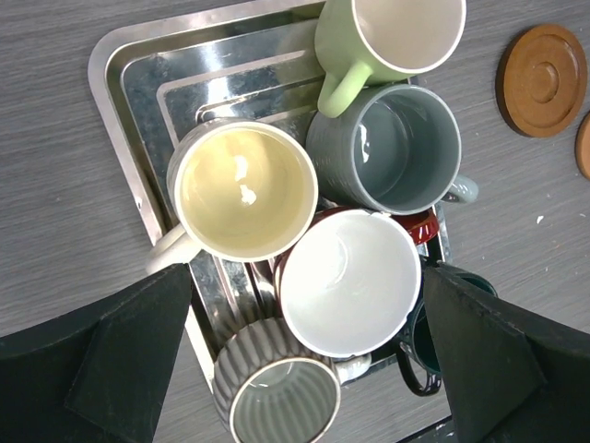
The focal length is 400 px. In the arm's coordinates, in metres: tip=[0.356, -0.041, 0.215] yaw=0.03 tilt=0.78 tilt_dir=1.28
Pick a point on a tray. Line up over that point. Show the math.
Tray: at (186, 69)
Spot straight below the gripper: (239, 214)
Error right in the picture ≈ -0.038 m
Error up in the picture ≈ 0.113 m
Picture right, in the arm's axes = (cos(yaw), sin(yaw)) = (cos(0.03), sin(0.03)) = (1.000, 0.030)
Picture up, in the arm's axes = (-sin(yaw), cos(yaw)) = (-0.030, 1.000)
Move = error right * picture right + error up * picture up = -0.038 * (1.000, 0.030) + 0.113 * (-0.030, 1.000) = (-0.041, 0.112) m
Goal = tip + move = (0.356, -0.041) + (-0.041, 0.112) = (0.315, 0.071) m
Distance to move = sqrt((-0.041)^2 + 0.112^2) = 0.119 m
Lined up before moving (within 0.02 m)? 0.119 >= 0.02, so no
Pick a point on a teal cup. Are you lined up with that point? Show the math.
Teal cup: at (384, 151)
Spot straight below the gripper: (239, 214)
Error right in the picture ≈ 0.133 m
Error up in the picture ≈ 0.053 m
Picture right, in the arm's axes = (cos(yaw), sin(yaw)) = (cos(0.03), sin(0.03)) = (1.000, 0.030)
Picture up, in the arm's axes = (-sin(yaw), cos(yaw)) = (-0.030, 1.000)
Move = error right * picture right + error up * picture up = 0.133 * (1.000, 0.030) + 0.053 * (-0.030, 1.000) = (0.131, 0.057) m
Goal = tip + move = (0.356, -0.041) + (0.131, 0.057) = (0.487, 0.016) m
Distance to move = sqrt(0.131^2 + 0.057^2) = 0.143 m
Lined up (within 0.02 m)? 0.143 >= 0.02, so no
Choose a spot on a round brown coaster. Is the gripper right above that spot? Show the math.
Round brown coaster: at (541, 73)
Spot straight below the gripper: (239, 214)
Error right in the picture ≈ 0.308 m
Error up in the picture ≈ 0.135 m
Picture right, in the arm's axes = (cos(yaw), sin(yaw)) = (cos(0.03), sin(0.03)) = (1.000, 0.030)
Picture up, in the arm's axes = (-sin(yaw), cos(yaw)) = (-0.030, 1.000)
Move = error right * picture right + error up * picture up = 0.308 * (1.000, 0.030) + 0.135 * (-0.030, 1.000) = (0.304, 0.144) m
Goal = tip + move = (0.356, -0.041) + (0.304, 0.144) = (0.660, 0.103) m
Distance to move = sqrt(0.304^2 + 0.144^2) = 0.336 m
Lined up (within 0.02 m)? 0.336 >= 0.02, so no
